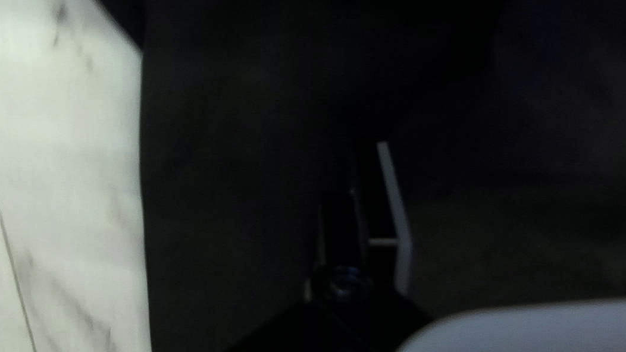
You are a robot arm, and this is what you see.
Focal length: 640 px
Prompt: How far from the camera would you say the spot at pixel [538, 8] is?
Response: Roughly 16.8 cm.

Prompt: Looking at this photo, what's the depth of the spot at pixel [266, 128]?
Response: Roughly 20.6 cm.

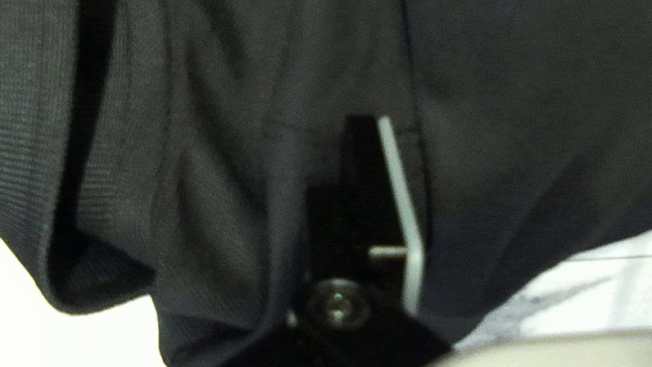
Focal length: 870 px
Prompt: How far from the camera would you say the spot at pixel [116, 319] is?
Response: Roughly 21.1 cm.

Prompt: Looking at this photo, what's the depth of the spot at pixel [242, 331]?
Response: Roughly 16.9 cm.

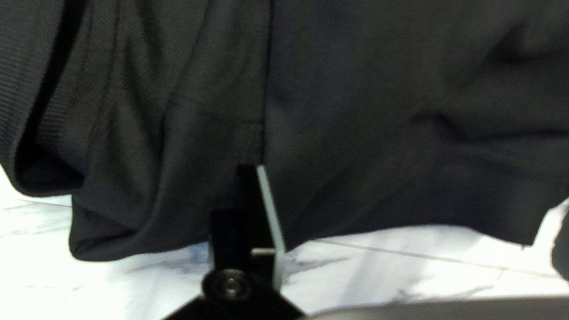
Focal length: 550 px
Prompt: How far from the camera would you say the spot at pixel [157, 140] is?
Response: Roughly 15.8 cm.

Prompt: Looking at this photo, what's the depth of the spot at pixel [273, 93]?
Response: Roughly 17.0 cm.

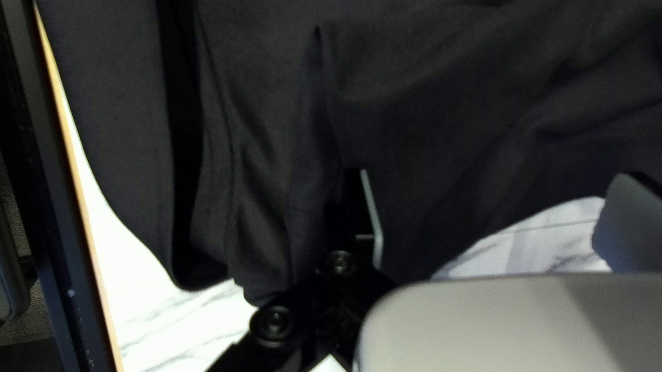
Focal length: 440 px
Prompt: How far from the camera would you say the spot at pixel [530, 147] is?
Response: Roughly 19.3 cm.

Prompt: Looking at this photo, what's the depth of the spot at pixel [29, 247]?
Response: Roughly 16.8 cm.

